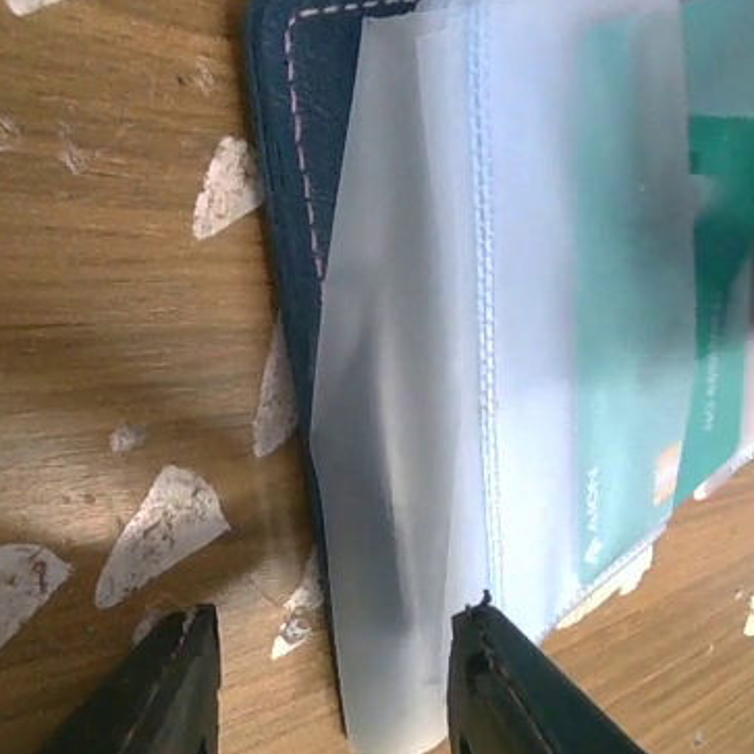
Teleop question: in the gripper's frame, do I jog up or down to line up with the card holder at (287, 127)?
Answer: up
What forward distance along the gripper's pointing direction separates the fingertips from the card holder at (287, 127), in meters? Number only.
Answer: 0.016
